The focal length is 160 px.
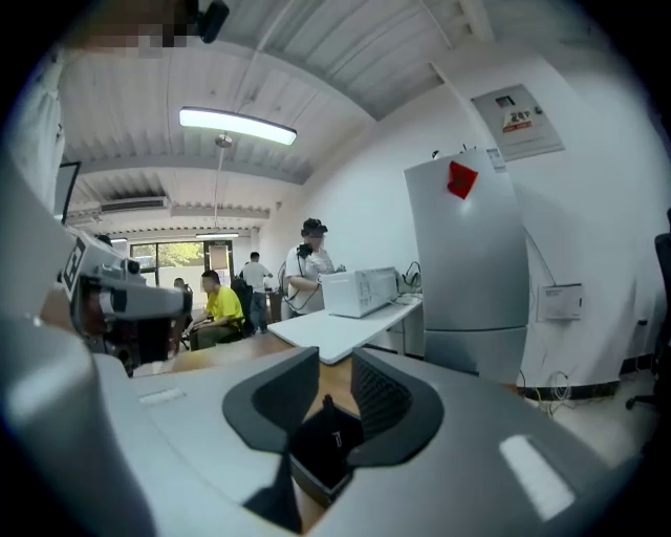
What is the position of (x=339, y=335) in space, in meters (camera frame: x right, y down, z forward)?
(0.008, 0.283, 0.638)

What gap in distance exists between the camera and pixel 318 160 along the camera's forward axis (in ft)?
7.754

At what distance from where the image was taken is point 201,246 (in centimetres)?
410.0

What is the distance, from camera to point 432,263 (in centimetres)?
69.3

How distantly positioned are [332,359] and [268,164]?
2.917m

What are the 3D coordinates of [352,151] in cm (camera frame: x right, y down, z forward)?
(20.6, -155.1, 182.9)

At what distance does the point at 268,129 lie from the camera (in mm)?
1213

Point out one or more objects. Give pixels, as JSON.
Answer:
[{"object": "holder", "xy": [327, 449]}]

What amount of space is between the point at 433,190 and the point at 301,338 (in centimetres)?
92.2

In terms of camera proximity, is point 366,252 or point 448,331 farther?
point 366,252

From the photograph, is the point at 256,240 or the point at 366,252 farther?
the point at 256,240

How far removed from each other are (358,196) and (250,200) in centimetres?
278.0

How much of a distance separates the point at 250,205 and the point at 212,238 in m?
2.122

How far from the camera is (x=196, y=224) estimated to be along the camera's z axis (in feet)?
12.131

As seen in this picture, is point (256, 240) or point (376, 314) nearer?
point (376, 314)

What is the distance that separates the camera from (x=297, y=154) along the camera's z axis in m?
2.155

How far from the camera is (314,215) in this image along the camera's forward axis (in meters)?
2.546

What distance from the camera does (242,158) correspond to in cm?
196.5
